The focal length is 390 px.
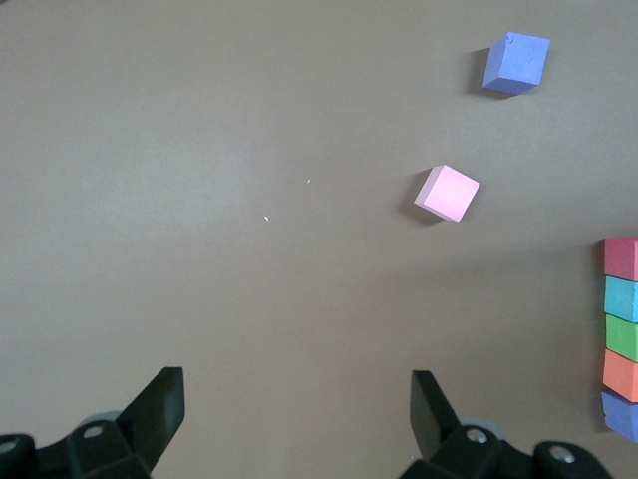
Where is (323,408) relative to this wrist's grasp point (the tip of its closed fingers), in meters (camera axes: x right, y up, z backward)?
(0.013, -0.218, -0.492)

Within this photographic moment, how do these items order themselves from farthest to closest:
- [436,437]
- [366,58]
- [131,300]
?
[131,300], [366,58], [436,437]

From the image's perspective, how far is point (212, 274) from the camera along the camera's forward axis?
627 mm

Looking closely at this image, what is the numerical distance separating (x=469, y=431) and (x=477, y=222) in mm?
560

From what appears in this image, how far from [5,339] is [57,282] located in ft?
0.440

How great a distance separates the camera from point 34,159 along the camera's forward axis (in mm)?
604

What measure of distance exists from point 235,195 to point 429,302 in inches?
14.12

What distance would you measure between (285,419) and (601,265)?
1.922ft

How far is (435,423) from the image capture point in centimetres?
11.7

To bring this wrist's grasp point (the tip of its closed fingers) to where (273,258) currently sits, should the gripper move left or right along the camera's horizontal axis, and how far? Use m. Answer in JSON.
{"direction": "left", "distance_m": 0.068}

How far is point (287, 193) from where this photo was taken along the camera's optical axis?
61.3 centimetres

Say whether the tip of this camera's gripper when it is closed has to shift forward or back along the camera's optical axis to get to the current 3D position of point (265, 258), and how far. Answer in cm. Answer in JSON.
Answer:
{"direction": "forward", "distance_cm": 46.1}

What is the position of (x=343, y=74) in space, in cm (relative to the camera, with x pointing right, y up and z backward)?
(3.3, 26.0, -59.2)

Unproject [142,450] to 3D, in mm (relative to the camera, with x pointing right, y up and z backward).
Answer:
(-56, -65, -120)

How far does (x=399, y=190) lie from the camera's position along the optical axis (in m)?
0.613

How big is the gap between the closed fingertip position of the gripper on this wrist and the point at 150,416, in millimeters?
62

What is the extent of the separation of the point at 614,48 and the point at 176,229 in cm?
73.6

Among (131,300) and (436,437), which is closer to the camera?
(436,437)

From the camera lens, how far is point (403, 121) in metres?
0.601

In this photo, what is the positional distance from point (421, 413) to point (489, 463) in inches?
1.69

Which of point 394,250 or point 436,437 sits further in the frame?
point 394,250

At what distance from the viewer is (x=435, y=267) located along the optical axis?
0.628 m

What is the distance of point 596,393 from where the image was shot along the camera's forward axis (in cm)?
65.5

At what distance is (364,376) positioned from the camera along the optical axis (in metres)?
0.649

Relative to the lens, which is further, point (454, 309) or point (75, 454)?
point (454, 309)

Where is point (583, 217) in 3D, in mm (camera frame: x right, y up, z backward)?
(423, 43, -620)

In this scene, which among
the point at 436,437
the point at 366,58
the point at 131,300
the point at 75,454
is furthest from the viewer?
the point at 131,300
